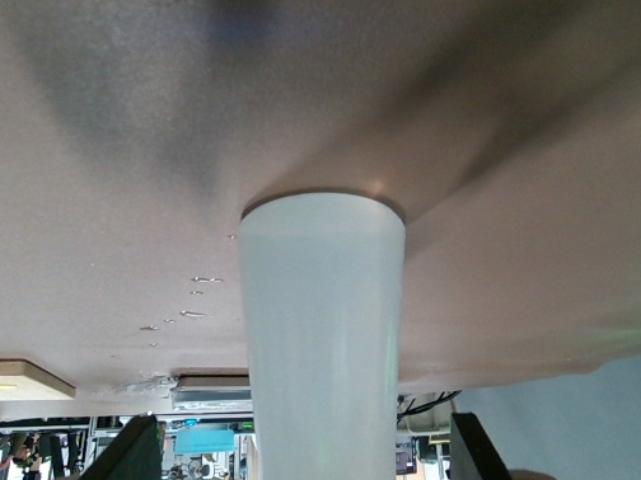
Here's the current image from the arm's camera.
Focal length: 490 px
Tell me the distance from the camera to the point at (583,23). Answer in a sentence.
The estimated depth of the point at (583,23) from the camera is 10.7 cm.
How far does the camera sit from the bottle near (323,365)? Answer in a sentence.
The depth at the bottle near (323,365) is 17.1 cm.
Using depth, how far is the point at (557,410) from the bottle near (323,365)? Answer in a sentence.
The bottle near (323,365) lies at a distance from the point at (557,410) of about 172.3 cm.
